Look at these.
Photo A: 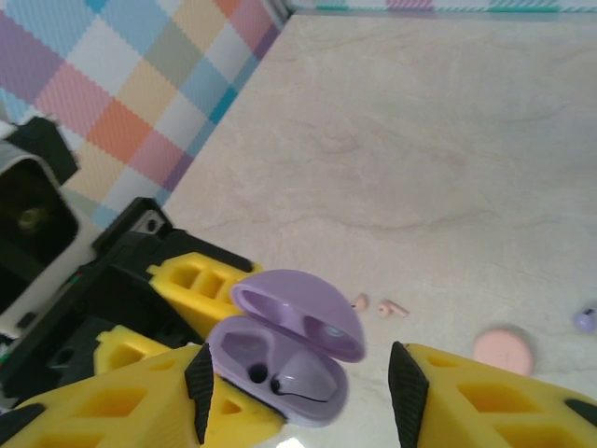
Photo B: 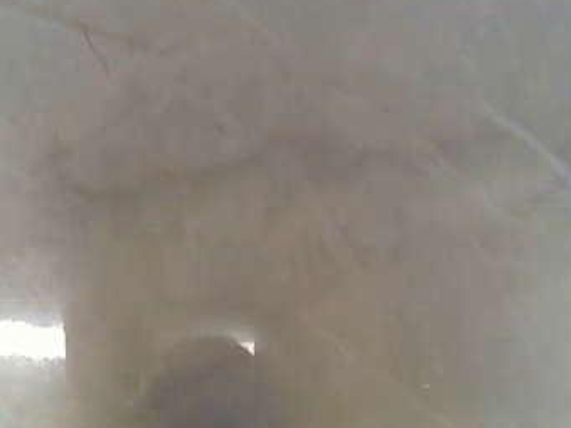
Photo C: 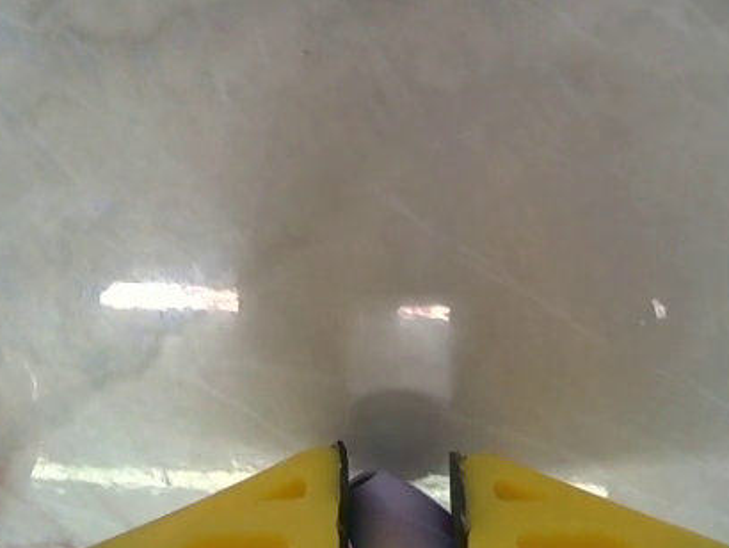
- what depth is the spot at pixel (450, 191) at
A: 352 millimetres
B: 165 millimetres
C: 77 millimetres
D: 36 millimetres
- C
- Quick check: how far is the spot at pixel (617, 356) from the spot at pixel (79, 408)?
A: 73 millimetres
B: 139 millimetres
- A
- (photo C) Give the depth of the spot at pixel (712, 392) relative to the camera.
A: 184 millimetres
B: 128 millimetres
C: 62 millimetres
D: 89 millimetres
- D
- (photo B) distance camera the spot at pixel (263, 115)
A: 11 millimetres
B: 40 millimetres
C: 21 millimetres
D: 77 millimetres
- D
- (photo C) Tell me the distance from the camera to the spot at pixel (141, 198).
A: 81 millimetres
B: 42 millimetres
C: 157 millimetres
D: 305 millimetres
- A
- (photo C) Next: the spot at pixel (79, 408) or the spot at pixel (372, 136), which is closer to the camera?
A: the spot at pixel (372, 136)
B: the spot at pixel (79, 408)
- A
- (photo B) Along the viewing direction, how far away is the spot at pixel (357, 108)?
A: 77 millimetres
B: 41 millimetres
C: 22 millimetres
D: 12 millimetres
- A
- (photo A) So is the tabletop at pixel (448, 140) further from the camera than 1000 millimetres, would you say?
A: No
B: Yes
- A
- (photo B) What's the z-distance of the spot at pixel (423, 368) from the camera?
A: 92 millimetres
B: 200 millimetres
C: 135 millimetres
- A
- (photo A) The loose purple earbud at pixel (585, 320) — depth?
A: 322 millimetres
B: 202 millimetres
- A
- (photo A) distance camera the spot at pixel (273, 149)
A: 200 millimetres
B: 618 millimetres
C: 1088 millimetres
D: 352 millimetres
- B
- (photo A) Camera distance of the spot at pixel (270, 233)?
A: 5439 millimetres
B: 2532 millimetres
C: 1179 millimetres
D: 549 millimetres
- D
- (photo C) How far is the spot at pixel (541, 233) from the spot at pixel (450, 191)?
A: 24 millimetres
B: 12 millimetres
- B
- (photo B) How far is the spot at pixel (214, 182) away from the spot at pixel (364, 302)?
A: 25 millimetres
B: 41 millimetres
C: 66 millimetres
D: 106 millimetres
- A
